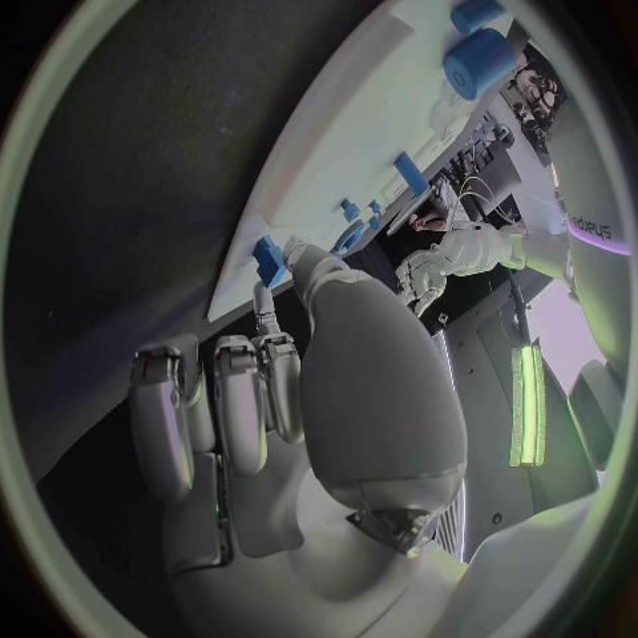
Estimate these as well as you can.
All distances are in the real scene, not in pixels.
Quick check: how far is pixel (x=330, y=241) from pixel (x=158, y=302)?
9.1 in
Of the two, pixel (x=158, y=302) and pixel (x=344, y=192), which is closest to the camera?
pixel (x=158, y=302)
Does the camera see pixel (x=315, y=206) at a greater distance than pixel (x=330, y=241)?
no
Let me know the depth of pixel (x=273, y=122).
2.4 in
